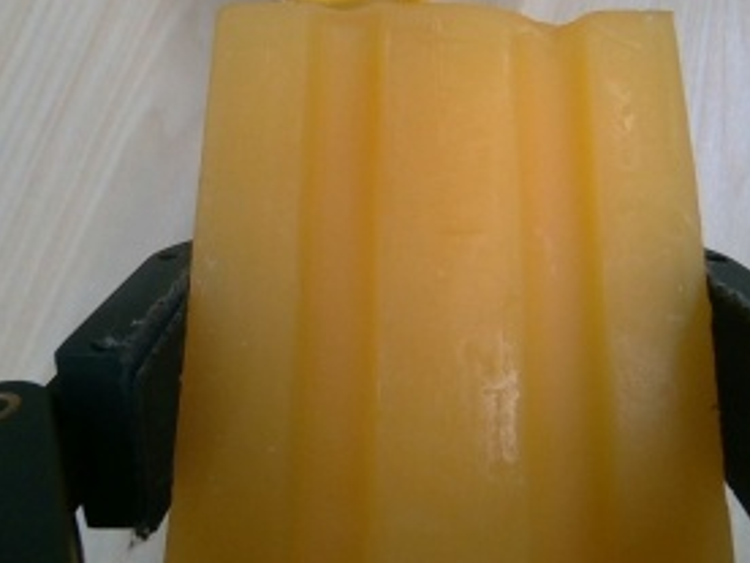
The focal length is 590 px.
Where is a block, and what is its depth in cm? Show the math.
Pixel: (444, 278)
Endpoints: (191, 282), (705, 282)
Apparent size = 705 - 191 = 514 px
Actual size: about 6.7 cm
Distance from the camera = focal length * actual size / apparent size = 590 * 6.7 / 514 = 7.7 cm
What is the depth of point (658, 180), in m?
0.08
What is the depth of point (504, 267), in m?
0.08
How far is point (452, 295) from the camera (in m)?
0.08
